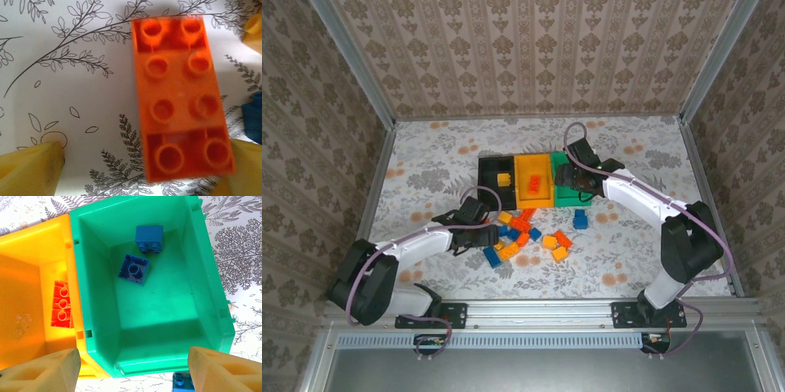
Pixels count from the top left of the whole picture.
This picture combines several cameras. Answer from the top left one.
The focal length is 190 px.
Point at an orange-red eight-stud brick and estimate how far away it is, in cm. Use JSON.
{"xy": [179, 98], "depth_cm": 7.6}
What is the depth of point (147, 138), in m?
0.072
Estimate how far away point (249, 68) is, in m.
0.101
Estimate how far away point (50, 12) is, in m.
0.088
